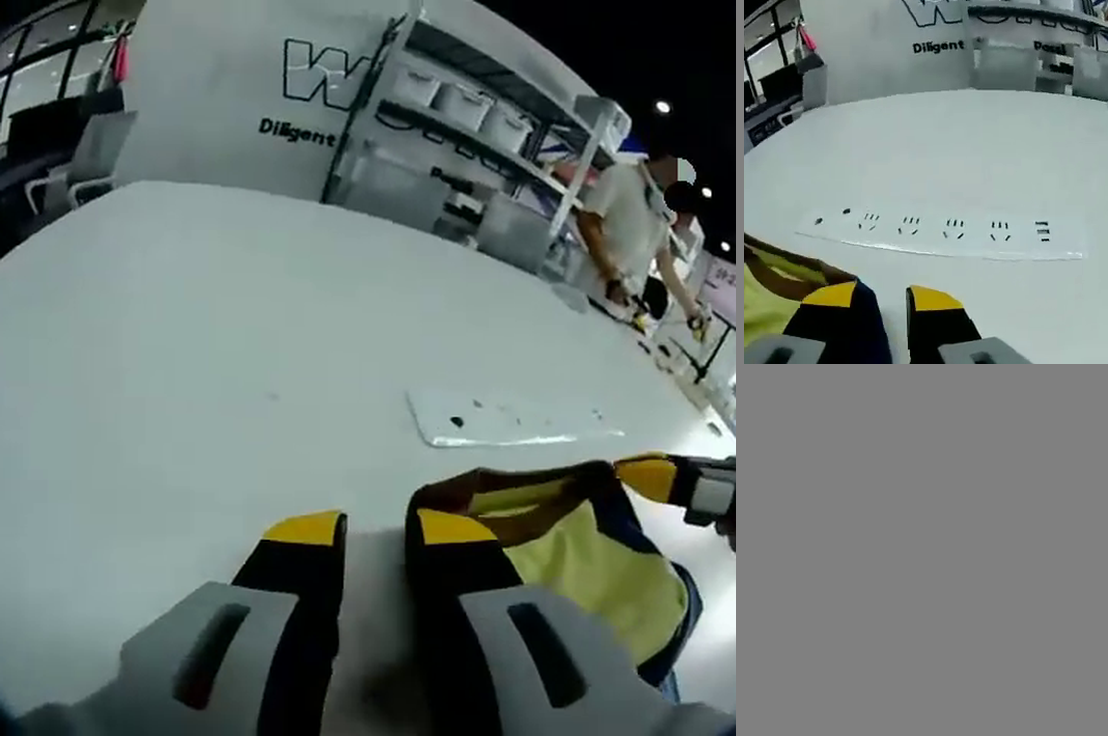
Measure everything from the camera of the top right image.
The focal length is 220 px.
the flat white power strip seen at 950,231 or the spot at 858,118 farther away:
The spot at 858,118.
sensor-to-spot at 746,281 distance:
5.2 inches.
the spot at 1016,272 vs the spot at 884,76 nearer camera:
The spot at 1016,272.
